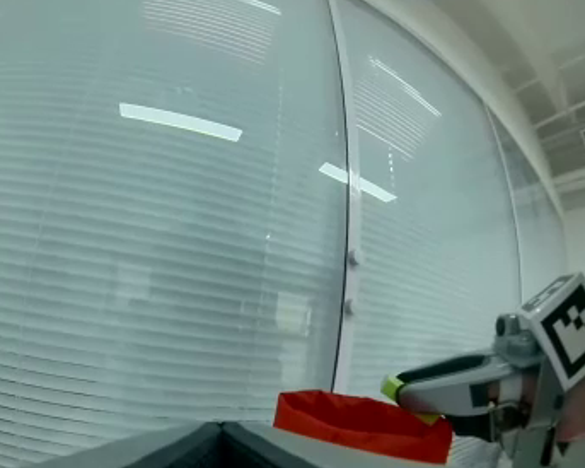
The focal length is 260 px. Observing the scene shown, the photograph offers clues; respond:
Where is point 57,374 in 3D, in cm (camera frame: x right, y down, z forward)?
(-32.1, 18.1, 22.1)

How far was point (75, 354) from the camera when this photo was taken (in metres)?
0.245

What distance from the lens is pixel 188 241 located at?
1.242 feet

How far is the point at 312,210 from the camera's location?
51.5cm

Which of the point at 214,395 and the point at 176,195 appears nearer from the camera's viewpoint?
the point at 214,395

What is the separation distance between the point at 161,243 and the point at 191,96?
0.972 ft

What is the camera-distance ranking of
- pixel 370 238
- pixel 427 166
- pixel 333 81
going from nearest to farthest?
pixel 370 238 < pixel 333 81 < pixel 427 166

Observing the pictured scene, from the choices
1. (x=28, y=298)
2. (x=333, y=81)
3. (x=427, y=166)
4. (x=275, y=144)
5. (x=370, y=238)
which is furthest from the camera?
(x=427, y=166)

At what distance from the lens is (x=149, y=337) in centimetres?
30.6

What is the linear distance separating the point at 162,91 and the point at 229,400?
0.562 m

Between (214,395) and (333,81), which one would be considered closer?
(214,395)

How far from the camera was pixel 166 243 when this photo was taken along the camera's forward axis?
360mm

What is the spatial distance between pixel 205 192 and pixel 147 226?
112 millimetres

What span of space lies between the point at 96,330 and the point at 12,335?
13.2 centimetres

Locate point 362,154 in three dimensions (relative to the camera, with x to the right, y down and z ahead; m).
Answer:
(0.166, -0.188, 0.634)

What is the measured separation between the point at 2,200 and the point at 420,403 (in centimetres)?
59.6

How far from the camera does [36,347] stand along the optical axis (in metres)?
0.218

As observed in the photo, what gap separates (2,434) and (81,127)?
1.691ft

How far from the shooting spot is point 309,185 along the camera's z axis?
1.735 ft

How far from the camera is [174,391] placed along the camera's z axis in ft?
0.982

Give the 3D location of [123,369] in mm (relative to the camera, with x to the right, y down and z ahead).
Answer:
(-234, 185, 273)

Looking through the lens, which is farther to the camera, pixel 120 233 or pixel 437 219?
pixel 437 219

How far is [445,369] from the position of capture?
9.22 inches
